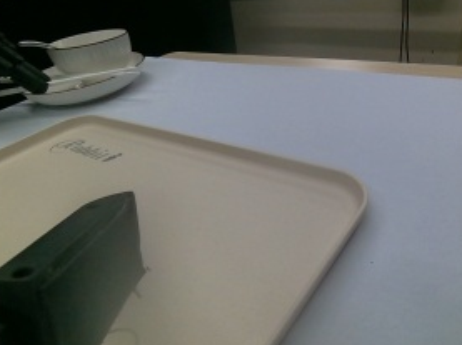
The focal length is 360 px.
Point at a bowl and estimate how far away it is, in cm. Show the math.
Position in the image: (94, 52)
Edges: (52, 58), (131, 45)
Size in pixels = sqrt((131 - 52)**2 + (58 - 45)**2) = 80 px
True size ~ 10.5 cm
Distance from the camera = focal length * true size / size in pixels = 360 * 10.5 / 80 = 47.2 cm
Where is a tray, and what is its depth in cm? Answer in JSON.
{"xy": [249, 212], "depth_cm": 25.4}
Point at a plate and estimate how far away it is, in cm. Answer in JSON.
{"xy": [94, 87], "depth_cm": 47.9}
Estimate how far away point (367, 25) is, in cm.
154.9
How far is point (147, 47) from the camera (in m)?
1.157
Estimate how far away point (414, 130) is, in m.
0.316
